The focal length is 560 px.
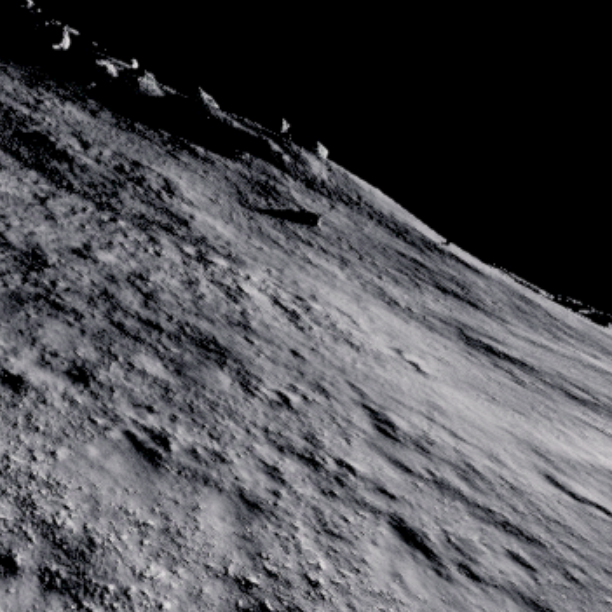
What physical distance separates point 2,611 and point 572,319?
7242 cm

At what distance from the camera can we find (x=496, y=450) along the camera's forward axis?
1368cm

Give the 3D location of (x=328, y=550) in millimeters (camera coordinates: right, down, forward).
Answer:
(299, 3114, 6918)

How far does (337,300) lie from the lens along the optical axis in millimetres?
26066

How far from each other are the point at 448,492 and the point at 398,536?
2.51m

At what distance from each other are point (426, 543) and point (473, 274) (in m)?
56.7

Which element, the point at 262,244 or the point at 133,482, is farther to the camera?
the point at 262,244

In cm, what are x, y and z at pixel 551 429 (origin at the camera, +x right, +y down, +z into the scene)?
(829, 419, 1825)

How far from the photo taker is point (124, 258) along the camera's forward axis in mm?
18369

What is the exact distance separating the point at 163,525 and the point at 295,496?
2.27m

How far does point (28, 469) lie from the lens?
640cm

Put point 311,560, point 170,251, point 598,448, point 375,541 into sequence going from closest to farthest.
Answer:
point 311,560
point 375,541
point 598,448
point 170,251

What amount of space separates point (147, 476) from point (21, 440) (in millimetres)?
1574

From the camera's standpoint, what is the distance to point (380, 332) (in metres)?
23.2

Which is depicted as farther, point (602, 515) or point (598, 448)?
point (598, 448)

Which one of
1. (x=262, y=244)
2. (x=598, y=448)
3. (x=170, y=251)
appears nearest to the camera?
(x=598, y=448)

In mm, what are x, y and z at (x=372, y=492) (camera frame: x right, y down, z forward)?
(1099, 3069, 8938)

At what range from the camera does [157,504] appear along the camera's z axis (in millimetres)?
6597

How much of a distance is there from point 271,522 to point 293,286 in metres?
18.3

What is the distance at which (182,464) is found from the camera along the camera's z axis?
7.70 meters

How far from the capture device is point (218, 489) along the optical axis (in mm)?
7411

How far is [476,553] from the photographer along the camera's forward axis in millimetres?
8188

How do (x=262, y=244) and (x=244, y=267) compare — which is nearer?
(x=244, y=267)
